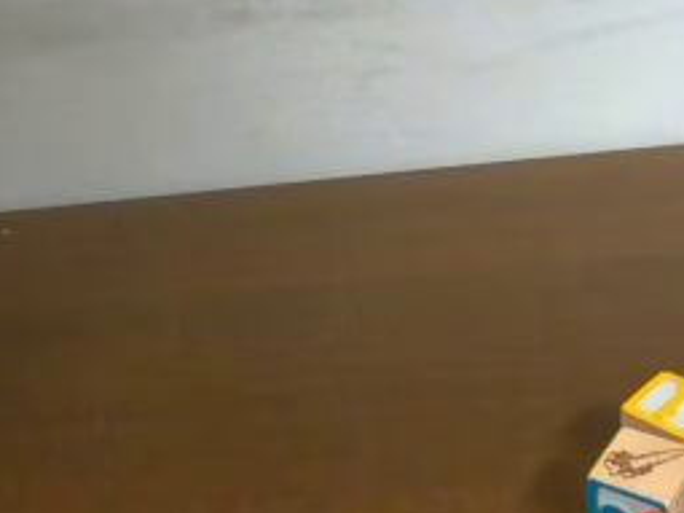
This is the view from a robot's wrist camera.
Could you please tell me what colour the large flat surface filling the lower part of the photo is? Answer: The large flat surface is brown.
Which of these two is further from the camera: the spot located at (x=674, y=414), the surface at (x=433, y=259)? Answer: The surface at (x=433, y=259) is more distant.
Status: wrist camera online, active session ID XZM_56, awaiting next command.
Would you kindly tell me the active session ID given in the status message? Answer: XZM_56
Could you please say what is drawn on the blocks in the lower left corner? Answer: The blocks are actually in the lower right corner, and one of them has a brown line drawing on its top.
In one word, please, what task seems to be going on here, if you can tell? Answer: Unclear
